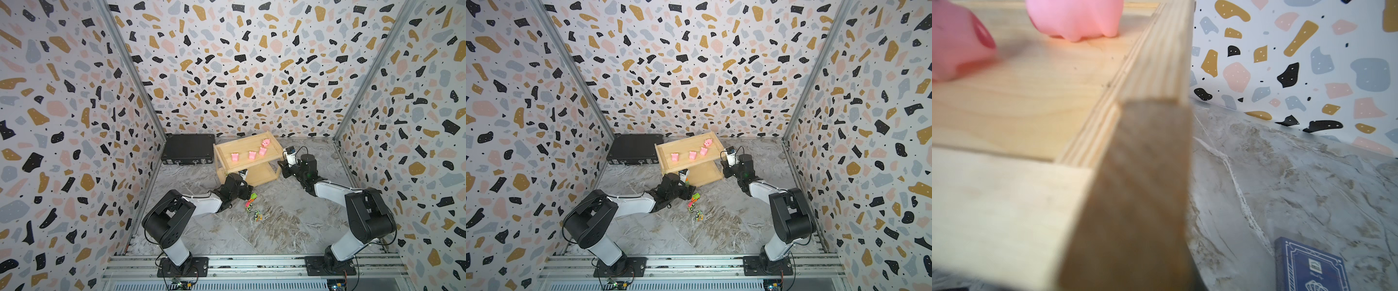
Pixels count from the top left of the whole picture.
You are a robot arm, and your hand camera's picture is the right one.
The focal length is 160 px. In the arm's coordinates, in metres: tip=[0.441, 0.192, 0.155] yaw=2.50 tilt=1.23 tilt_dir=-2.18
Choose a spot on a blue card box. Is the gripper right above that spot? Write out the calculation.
Blue card box: at (1310, 267)
Going straight down, the gripper lands at: (1171, 276)
Gap right in the picture ≈ 0.149 m
Gap up in the picture ≈ 0.005 m
Picture right, in the arm's axes = (cos(yaw), sin(yaw)) = (cos(2.50), sin(2.50)) = (-0.801, 0.598)
Picture up, in the arm's axes = (-sin(yaw), cos(yaw)) = (-0.598, -0.801)
Move = gap right * picture right + gap up * picture up = 0.149 * (-0.801, 0.598) + 0.005 * (-0.598, -0.801) = (-0.122, 0.085) m
Target = tip + move = (0.441, 0.192) + (-0.122, 0.085) = (0.319, 0.277) m
Length of the move = sqrt((-0.122)^2 + 0.085^2) = 0.149 m
Lined up (within 0.02 m)? 0.149 >= 0.02, so no
